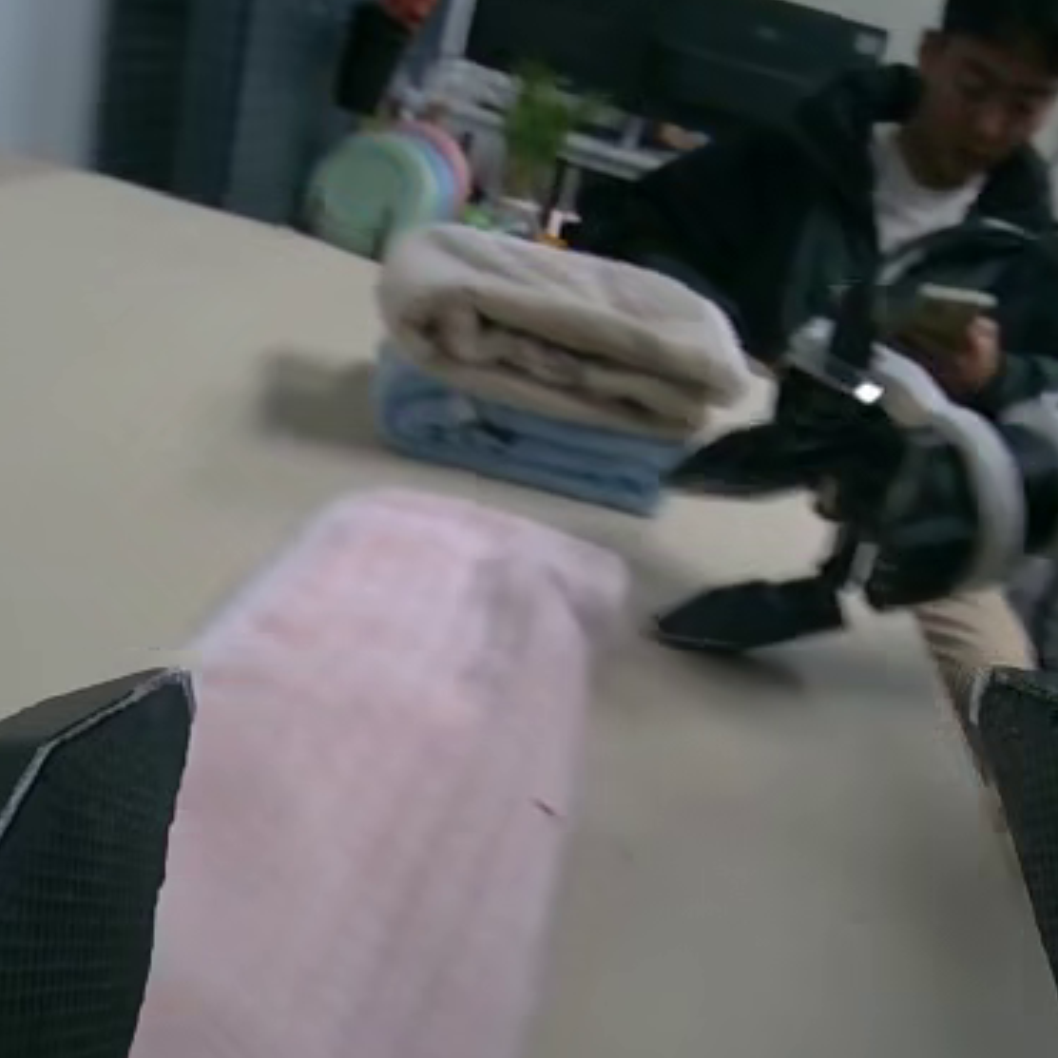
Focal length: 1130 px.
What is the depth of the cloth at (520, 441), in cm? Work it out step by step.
Real span ≈ 3.2 cm
Edges: (509, 480), (530, 412)
Span in the image = √((530 − 509)² + (480 − 412)²) = 71 px
Distance from the camera = focal length × real span / span in the image = 1130 × 3.2 / 71 = 50.9 cm
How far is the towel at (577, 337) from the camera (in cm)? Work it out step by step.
Real span ≈ 16.6 cm
Edges: (377, 291), (749, 377)
Span in the image = √((749 − 377)² + (377 − 291)²) = 382 px
Distance from the camera = focal length × real span / span in the image = 1130 × 16.6 / 382 = 49.1 cm
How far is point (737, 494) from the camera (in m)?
0.40
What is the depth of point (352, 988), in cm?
22.3
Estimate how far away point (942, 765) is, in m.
0.38
